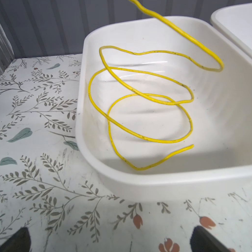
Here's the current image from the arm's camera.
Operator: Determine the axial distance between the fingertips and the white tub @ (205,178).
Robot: 1.1 centimetres
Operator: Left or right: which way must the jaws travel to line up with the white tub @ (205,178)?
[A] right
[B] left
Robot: [A]
